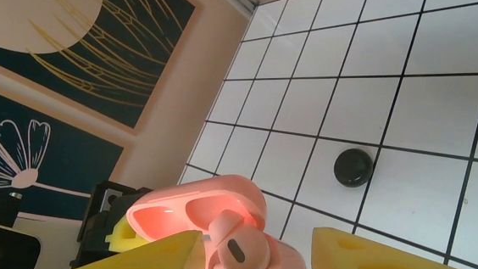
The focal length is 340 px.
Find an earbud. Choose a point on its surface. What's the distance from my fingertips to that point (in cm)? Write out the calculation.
Where the fingertips would meet: at (258, 246), depth: about 9.3 cm
Earbud: at (242, 245), depth: about 9.6 cm
Ahead = object depth - fingertip depth = 9.6 - 9.3 = 0.3 cm
Right of the fingertips: about -0.4 cm
Down from the fingertips: about 0.1 cm
Total distance = sqrt(ahead^2 + right^2 + down^2) = sqrt(0.3^2 + (-0.4)^2 + 0.1^2) = 0.5 cm
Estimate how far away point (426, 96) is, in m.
0.40
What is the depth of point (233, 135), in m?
0.64
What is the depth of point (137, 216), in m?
0.13
